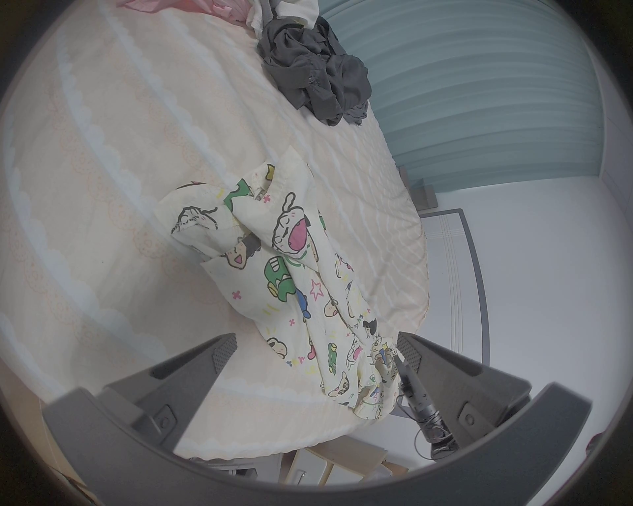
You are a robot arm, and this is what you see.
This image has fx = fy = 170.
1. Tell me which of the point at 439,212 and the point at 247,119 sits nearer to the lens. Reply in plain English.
The point at 247,119 is closer to the camera.
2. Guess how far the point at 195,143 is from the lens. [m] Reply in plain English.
I'd say 0.120 m.
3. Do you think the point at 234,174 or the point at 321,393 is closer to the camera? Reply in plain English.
It looks like the point at 234,174 is nearer.
